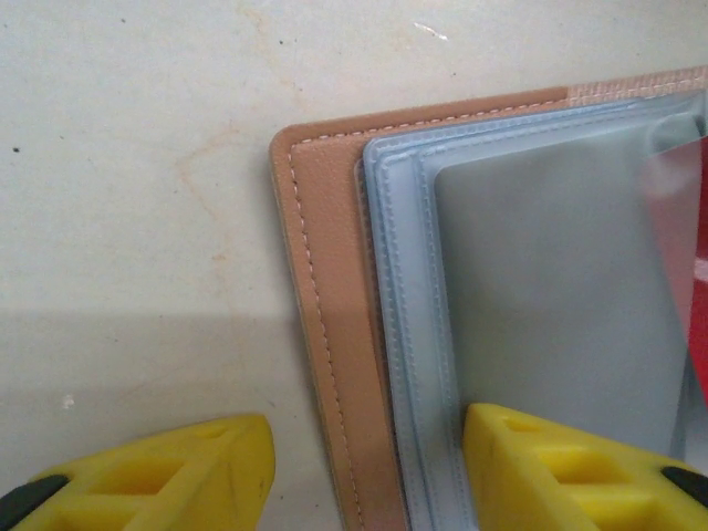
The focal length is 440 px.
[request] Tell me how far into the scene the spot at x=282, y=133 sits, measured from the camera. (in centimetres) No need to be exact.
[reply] 8 cm.
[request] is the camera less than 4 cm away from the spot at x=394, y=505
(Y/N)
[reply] N.
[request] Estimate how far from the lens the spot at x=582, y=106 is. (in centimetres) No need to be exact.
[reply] 9 cm.
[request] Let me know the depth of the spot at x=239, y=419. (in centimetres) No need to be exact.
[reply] 8 cm.
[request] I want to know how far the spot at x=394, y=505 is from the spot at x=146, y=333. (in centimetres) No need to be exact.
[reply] 6 cm.
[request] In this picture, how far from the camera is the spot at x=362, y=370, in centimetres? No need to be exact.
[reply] 9 cm.
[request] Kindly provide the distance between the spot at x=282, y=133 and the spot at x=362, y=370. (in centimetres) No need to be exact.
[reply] 5 cm.
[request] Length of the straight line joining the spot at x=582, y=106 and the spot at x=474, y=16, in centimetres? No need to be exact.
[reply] 3 cm.
